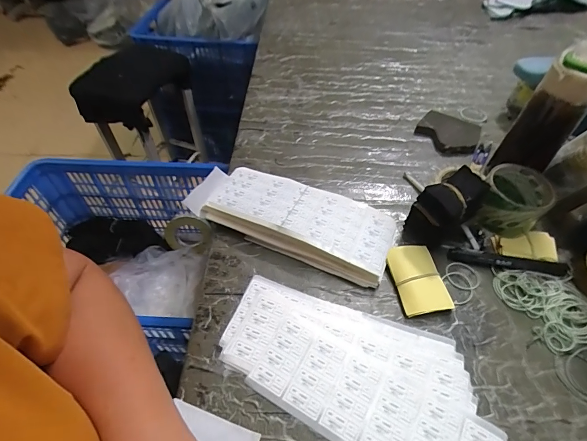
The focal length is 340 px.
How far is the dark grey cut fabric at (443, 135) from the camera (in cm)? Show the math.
Opposite edges: (416, 124), (477, 144)
True span ~ 11.9 cm
Span in the image = sqrt((477 - 416)**2 + (144 - 124)**2) = 64 px
Distance from the camera = focal length * true span / span in the image = 340 * 11.9 / 64 = 63.2 cm
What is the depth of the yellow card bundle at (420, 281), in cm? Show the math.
Opposite edges: (406, 245), (430, 313)
True span ~ 9.4 cm
Span in the image = sqrt((430 - 406)**2 + (313 - 245)**2) = 72 px
Distance from the camera = focal length * true span / span in the image = 340 * 9.4 / 72 = 44.4 cm
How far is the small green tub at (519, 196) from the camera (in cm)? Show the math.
Opposite edges: (527, 167), (506, 237)
True span ~ 10.6 cm
Span in the image = sqrt((527 - 506)**2 + (237 - 167)**2) = 73 px
Distance from the camera = focal length * true span / span in the image = 340 * 10.6 / 73 = 49.4 cm
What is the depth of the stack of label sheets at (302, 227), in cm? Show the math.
Opposite edges: (191, 190), (384, 267)
True span ~ 30.3 cm
Span in the image = sqrt((384 - 191)**2 + (267 - 190)**2) = 208 px
Distance from the camera = focal length * true span / span in the image = 340 * 30.3 / 208 = 49.5 cm
